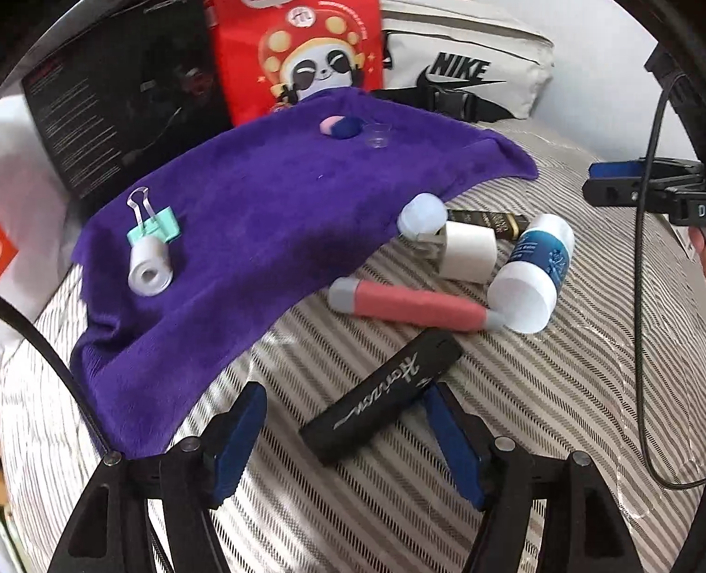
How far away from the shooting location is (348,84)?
0.322 m

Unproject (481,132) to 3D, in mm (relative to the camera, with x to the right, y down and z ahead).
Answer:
(116, -141, 214)

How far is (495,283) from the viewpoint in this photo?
0.422ft

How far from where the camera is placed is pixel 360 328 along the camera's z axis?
0.143 metres

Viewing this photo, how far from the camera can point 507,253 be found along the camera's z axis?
17.2 centimetres

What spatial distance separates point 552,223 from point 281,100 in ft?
1.009

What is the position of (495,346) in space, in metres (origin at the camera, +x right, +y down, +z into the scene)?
(0.073, 0.029, 0.131)

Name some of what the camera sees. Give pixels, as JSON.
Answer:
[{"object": "black box", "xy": [117, 101]}]

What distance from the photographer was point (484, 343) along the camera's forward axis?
13.3cm

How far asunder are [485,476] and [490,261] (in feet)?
0.356

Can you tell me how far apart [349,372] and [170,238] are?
0.558 feet

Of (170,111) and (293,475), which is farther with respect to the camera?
(170,111)

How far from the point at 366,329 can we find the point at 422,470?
7.3 cm

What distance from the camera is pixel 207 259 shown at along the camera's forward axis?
0.174m

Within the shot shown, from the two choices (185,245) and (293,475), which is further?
(185,245)

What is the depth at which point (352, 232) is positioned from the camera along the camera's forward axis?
5.80 inches

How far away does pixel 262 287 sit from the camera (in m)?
0.128

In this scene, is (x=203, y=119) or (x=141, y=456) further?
(x=203, y=119)
